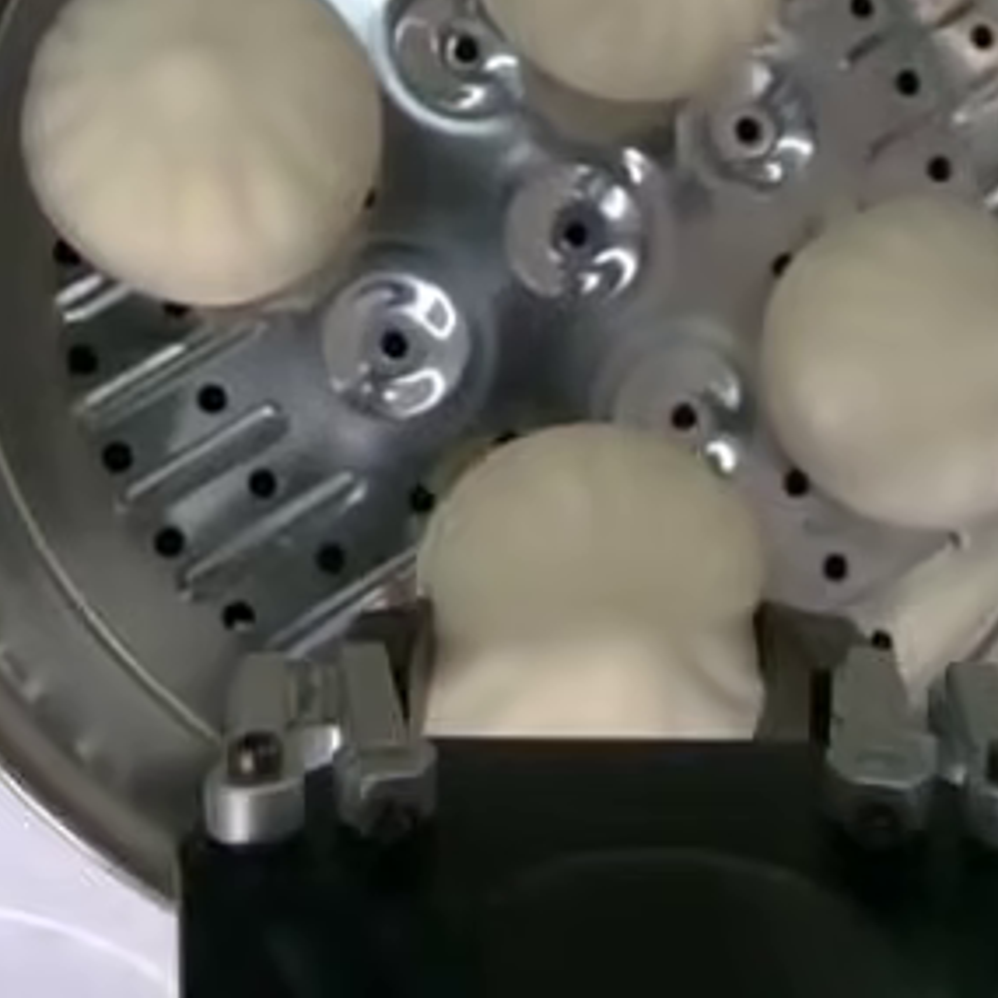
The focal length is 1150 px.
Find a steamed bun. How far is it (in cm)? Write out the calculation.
Location: (204, 92)
Opposite edges: (40, 45), (360, 205)
Apparent size = sqrt((360 - 40)**2 + (205 - 45)**2) = 358 px
Real size ~ 7.3 cm
Distance = focal length * real size / apparent size = 1150 * 7.3 / 358 = 23.4 cm
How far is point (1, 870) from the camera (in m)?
0.371
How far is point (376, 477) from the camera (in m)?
0.272
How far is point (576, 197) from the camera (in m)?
0.282
